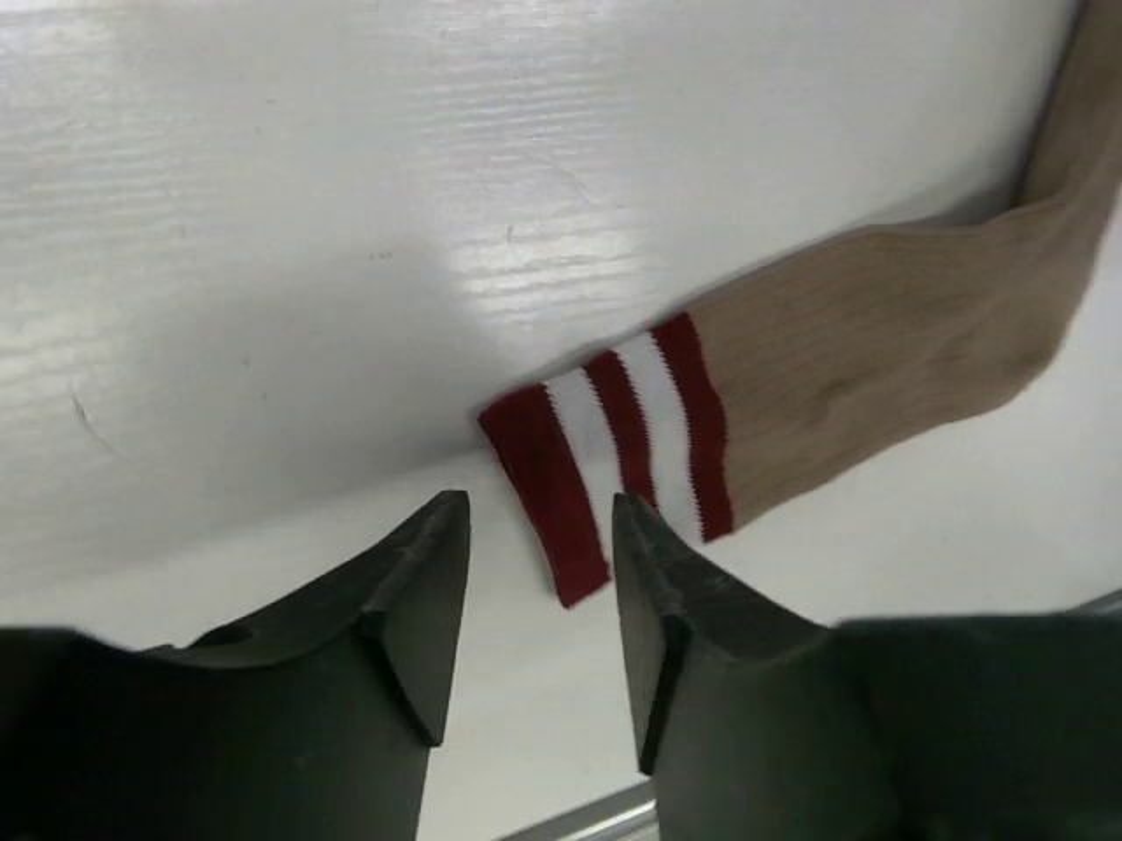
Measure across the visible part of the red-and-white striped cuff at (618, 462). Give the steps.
Actual span ≈ 5.8 cm
Endpoints: (525, 506), (723, 414)
Span in pixels = sqrt((723 - 525)^2 + (506 - 414)^2) = 218 px
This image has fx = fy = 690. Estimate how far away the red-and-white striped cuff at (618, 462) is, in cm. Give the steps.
Distance = focal length * actual span / span in pixels = 690 * 5.8 / 218 = 18.4 cm
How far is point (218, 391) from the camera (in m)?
0.14
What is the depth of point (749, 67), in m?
0.15
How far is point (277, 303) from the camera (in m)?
0.13
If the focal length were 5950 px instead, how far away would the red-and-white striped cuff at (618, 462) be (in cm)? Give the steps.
Distance = focal length * actual span / span in pixels = 5950 * 5.8 / 218 = 158.3 cm
